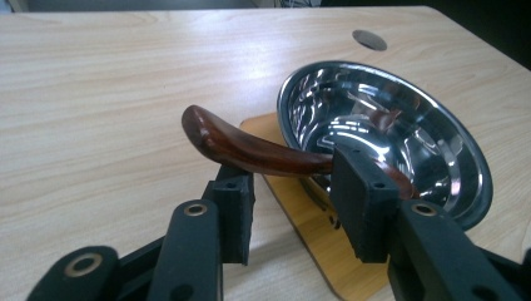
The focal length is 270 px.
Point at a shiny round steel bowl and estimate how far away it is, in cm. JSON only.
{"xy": [348, 104], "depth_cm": 20.9}
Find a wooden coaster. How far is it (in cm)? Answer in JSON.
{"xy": [356, 279], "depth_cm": 15.1}
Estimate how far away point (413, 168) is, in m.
0.189
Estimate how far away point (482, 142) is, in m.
0.267
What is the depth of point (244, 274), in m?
0.143
